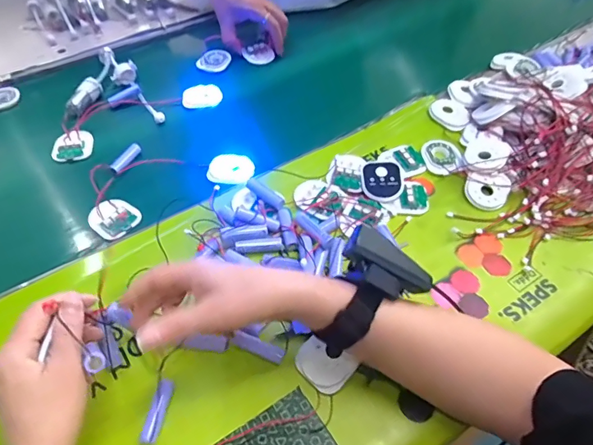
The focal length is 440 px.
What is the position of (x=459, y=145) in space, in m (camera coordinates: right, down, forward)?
(0.210, -0.099, 0.571)

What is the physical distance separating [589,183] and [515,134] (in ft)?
0.33

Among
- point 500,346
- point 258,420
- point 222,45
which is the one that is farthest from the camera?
point 222,45

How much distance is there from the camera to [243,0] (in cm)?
70.3

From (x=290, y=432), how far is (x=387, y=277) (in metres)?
0.16

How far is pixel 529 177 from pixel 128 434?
50.5 centimetres

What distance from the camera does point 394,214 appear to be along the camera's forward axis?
50.7cm

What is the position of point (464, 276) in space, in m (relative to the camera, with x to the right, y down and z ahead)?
(0.173, 0.056, 0.457)

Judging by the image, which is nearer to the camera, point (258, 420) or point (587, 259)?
point (258, 420)

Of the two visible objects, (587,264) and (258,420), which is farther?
(587,264)

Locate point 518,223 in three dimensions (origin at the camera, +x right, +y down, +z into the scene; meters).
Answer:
(0.246, 0.002, 0.490)

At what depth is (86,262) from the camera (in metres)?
0.49

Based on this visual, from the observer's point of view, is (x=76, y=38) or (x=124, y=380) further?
(x=76, y=38)

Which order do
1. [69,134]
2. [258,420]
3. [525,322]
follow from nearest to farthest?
[258,420], [525,322], [69,134]

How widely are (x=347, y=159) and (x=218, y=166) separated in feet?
0.54

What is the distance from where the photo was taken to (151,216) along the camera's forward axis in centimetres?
76.3

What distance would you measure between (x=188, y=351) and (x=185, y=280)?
89 mm

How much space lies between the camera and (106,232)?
1.662ft

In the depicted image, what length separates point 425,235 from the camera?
49.2 cm

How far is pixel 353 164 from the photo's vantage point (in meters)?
0.55

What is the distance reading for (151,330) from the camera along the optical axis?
0.31 m

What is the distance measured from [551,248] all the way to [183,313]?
0.39 metres

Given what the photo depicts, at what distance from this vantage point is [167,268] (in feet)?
1.16
